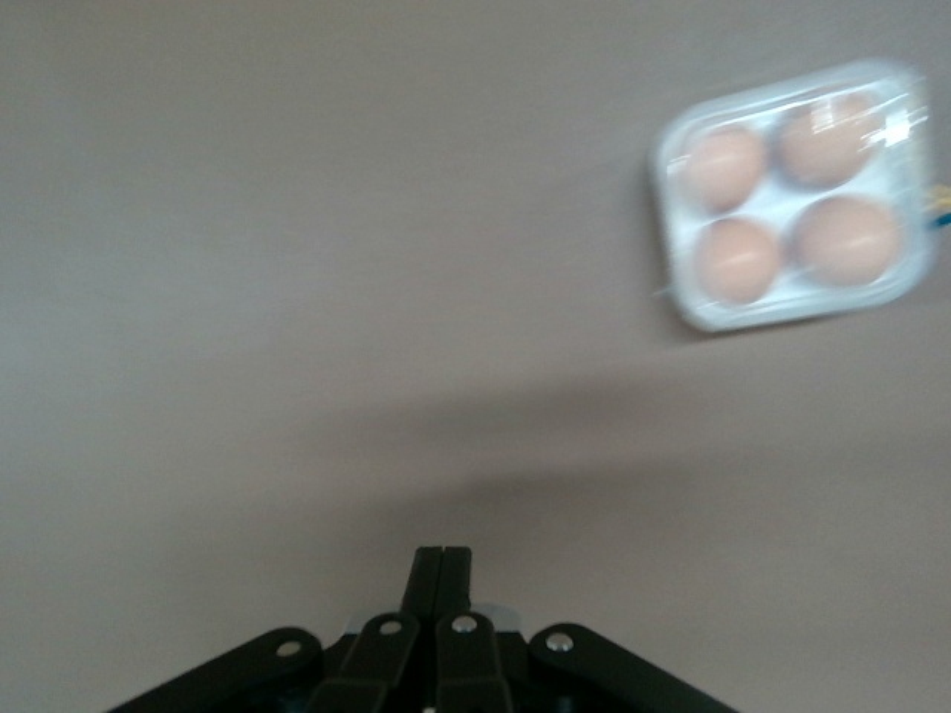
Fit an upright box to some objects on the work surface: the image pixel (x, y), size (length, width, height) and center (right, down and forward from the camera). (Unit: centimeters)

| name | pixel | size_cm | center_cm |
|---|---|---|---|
| clear plastic egg carton | [804, 196] | [11.9, 10.6, 5.3] | [14.5, -7.3, 25.6] |

